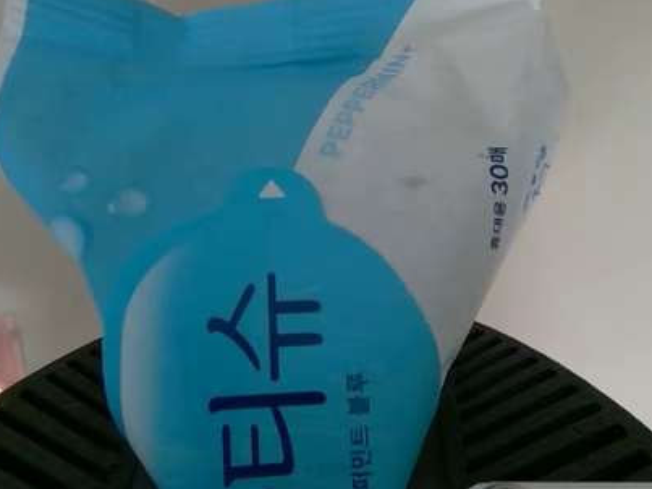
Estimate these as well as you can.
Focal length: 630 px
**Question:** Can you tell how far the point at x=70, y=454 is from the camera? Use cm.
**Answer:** 8.4 centimetres, roughly.

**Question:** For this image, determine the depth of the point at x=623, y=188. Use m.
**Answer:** The camera is 0.174 metres from the point at x=623, y=188.

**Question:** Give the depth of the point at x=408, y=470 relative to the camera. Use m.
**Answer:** Looks like 0.082 metres.

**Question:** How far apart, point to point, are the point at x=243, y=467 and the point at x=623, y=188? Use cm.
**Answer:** The distance is about 14.1 centimetres.

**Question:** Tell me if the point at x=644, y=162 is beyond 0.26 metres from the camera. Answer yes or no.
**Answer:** No.

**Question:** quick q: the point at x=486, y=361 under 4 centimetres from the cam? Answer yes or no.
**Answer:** No.

